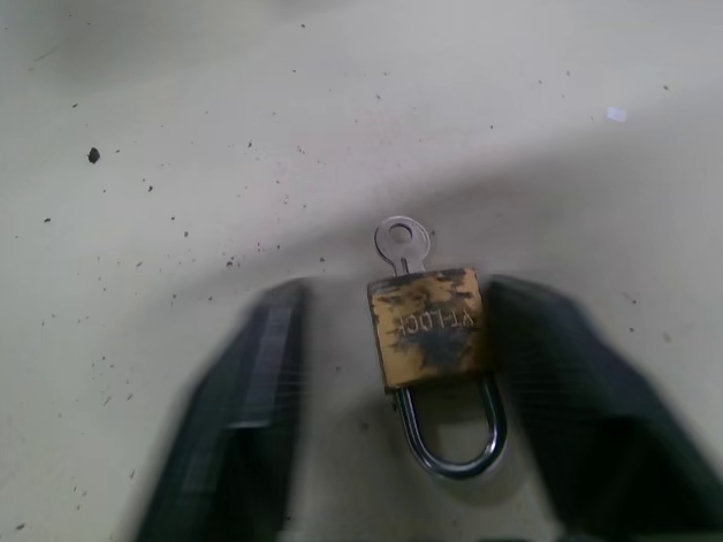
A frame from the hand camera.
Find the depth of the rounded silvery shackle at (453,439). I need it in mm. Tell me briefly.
Maybe 89mm.
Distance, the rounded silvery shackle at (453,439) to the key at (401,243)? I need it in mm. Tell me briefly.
That's roughly 45mm.
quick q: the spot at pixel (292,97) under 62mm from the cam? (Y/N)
N
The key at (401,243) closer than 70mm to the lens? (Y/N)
N
